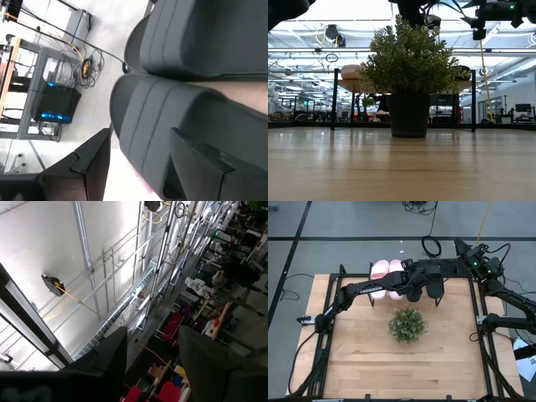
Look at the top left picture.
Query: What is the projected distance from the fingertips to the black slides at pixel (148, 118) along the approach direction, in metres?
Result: 0.040 m
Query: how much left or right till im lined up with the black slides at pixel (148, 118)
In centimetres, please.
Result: right by 1.2 cm
